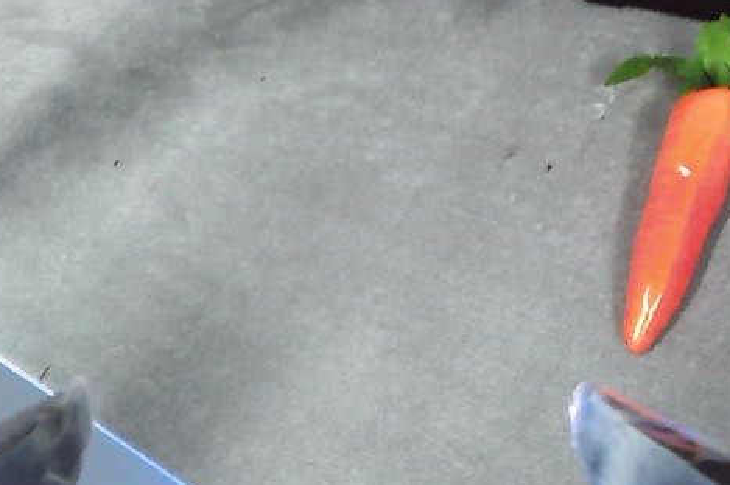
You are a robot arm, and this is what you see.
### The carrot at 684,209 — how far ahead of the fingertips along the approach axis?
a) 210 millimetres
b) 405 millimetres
a

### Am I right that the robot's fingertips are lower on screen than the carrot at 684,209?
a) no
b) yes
b

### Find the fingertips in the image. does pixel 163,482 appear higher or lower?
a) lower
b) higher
a

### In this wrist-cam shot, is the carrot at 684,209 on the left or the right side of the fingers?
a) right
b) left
a

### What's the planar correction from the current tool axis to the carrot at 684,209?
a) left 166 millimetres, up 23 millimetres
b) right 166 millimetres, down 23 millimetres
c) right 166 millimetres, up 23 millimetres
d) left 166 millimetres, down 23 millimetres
b

